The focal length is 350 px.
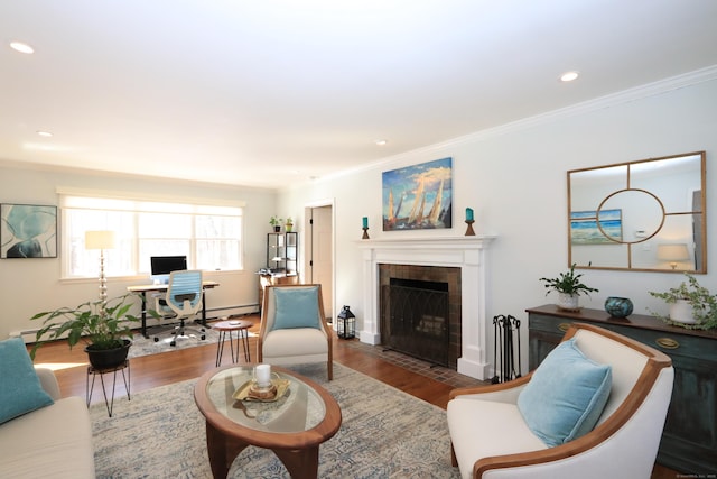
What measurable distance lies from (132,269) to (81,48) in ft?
14.6

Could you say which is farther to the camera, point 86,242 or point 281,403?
point 86,242

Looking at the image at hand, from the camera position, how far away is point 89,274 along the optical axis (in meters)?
5.35

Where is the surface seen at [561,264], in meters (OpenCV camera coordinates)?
(1.73, 0.21, 3.00)

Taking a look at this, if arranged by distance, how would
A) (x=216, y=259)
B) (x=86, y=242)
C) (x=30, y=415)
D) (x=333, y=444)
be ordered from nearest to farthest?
1. (x=30, y=415)
2. (x=333, y=444)
3. (x=86, y=242)
4. (x=216, y=259)

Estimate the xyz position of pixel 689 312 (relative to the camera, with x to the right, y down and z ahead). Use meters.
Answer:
(2.03, 0.45, 2.17)

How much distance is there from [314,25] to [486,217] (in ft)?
8.10

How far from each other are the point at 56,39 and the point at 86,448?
83.6 inches

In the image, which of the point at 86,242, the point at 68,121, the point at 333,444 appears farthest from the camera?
the point at 86,242

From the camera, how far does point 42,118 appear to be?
10.3 ft

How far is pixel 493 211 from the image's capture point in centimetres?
351

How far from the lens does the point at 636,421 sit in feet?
4.20

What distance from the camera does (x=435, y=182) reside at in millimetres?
4035

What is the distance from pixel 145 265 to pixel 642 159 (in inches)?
256

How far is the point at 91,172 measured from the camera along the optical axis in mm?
5234

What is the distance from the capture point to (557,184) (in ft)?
9.98

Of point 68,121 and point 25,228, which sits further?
point 25,228

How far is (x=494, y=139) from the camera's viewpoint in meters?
3.50

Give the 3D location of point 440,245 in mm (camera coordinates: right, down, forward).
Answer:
(896, 61, 3840)

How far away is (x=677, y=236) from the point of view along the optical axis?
2434 millimetres

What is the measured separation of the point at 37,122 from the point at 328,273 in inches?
173

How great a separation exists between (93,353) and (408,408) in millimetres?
2374

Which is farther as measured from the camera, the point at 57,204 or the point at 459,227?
the point at 57,204
